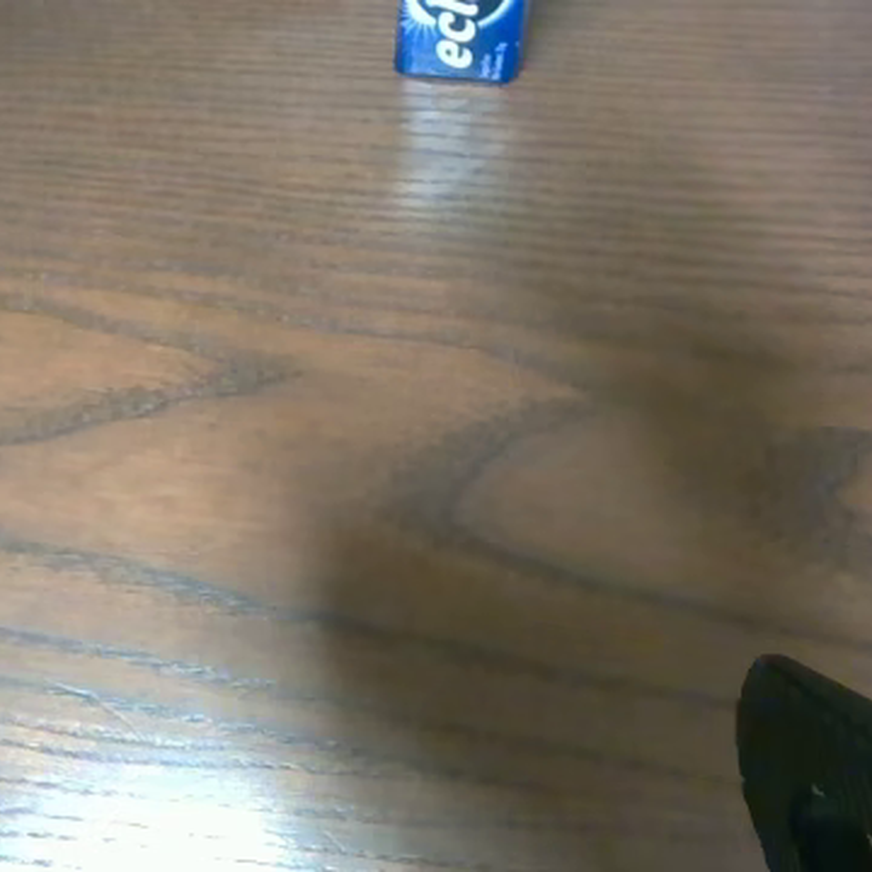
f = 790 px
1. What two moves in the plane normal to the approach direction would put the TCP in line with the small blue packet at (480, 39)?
right by 1.5 inches, up by 3.2 inches
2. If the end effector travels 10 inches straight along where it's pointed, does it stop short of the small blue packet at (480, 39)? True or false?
false
